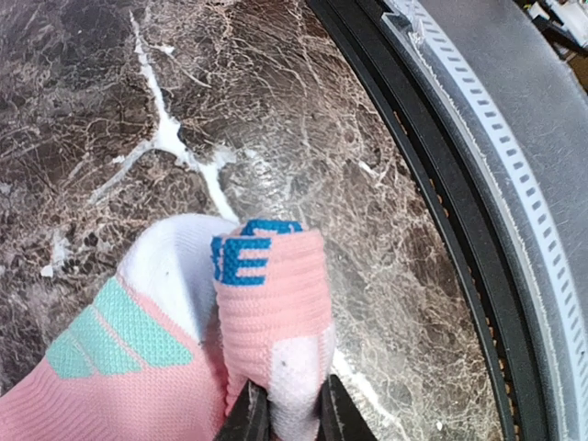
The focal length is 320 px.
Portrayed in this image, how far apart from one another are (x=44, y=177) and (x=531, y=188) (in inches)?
11.70

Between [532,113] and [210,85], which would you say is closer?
[210,85]

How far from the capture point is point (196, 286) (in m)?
0.101

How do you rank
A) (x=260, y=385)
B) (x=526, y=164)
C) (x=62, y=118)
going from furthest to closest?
(x=526, y=164) > (x=62, y=118) > (x=260, y=385)

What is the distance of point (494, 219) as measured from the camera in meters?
0.165

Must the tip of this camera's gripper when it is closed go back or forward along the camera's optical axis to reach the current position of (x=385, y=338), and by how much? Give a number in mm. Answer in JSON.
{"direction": "forward", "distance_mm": 33}

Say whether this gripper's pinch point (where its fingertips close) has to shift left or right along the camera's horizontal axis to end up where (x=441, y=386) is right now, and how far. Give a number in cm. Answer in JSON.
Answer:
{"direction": "right", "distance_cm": 7.2}

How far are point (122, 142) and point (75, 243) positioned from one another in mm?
47

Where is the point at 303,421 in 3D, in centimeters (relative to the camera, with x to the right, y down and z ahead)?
(0.5, 5.7, 7.8)

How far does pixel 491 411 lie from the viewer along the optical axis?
12.7cm

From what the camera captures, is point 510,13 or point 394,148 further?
point 510,13

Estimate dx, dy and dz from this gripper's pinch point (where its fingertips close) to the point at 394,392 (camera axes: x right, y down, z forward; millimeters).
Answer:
(45, 21, 26)

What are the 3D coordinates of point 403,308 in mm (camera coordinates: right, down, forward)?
(53, 39, 132)

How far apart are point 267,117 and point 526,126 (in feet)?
0.762

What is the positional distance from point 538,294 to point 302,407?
0.176 metres

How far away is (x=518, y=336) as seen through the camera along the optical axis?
146 mm

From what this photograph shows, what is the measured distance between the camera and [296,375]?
0.254 ft

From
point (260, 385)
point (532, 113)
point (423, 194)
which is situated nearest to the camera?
point (260, 385)

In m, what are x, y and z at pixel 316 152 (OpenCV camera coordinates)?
(0.014, -0.032, 0.145)

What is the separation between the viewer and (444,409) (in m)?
0.121

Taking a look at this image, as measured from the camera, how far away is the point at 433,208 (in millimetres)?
154

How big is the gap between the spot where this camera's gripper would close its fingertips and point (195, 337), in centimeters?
3.6

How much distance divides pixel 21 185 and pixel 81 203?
34mm

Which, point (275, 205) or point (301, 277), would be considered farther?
point (275, 205)

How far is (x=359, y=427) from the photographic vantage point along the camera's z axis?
61 mm

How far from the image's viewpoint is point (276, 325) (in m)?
0.079

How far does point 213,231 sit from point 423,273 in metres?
0.098
